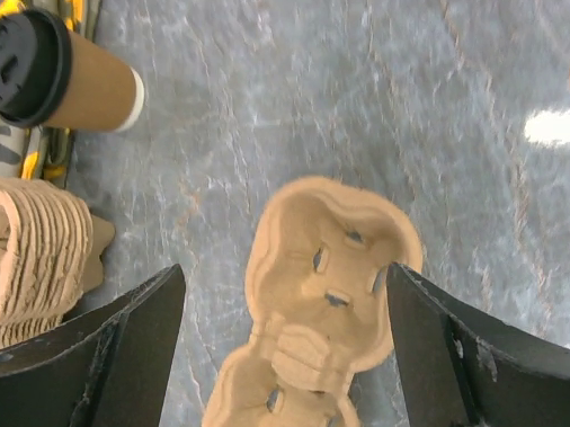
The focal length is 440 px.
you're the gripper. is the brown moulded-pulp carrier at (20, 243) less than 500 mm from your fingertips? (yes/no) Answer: yes
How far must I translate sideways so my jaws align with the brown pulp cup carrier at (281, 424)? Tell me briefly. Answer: Roughly 4 mm to the left.
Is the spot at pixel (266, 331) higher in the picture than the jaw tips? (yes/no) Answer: No.
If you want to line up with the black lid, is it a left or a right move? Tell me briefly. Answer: My answer: left.
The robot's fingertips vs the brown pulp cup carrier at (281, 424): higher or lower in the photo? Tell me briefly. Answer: The robot's fingertips are higher in the photo.
